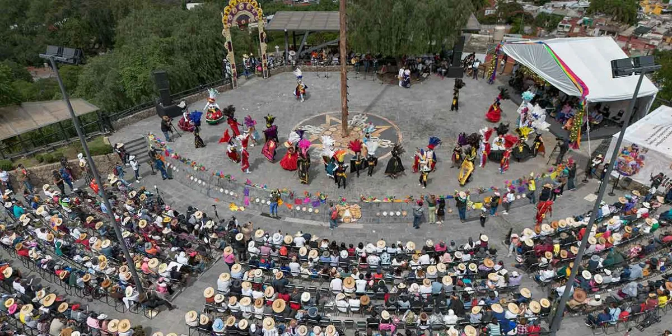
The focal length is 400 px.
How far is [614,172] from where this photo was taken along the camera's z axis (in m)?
19.4

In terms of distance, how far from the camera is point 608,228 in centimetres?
1561

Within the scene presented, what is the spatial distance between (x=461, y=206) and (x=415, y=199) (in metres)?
2.18

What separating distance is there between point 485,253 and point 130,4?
65.1 m

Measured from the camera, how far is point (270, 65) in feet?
111

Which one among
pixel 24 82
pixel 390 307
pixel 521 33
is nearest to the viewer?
pixel 390 307

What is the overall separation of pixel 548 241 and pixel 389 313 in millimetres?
7175

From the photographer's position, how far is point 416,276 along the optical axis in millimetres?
14008

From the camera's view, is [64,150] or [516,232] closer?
[516,232]

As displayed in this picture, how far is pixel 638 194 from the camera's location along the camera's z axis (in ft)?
58.0

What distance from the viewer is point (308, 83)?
103 ft

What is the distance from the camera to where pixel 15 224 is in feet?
58.8

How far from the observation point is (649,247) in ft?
48.0

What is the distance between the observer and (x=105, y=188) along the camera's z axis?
2014 centimetres

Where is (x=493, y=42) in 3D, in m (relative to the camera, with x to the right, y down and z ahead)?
(15.72, -12.48, 40.09)

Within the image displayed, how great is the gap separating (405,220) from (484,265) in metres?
4.57

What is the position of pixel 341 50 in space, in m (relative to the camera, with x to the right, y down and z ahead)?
(0.30, -5.97, 20.45)

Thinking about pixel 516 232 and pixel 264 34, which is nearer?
pixel 516 232

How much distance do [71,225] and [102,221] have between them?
1.36 metres

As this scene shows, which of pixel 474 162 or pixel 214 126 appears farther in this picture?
pixel 214 126

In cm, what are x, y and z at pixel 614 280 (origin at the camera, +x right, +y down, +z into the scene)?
(947, 384, 1367)

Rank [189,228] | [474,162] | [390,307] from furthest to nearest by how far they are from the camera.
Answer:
[474,162], [189,228], [390,307]

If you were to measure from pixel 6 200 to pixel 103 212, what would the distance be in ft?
14.9
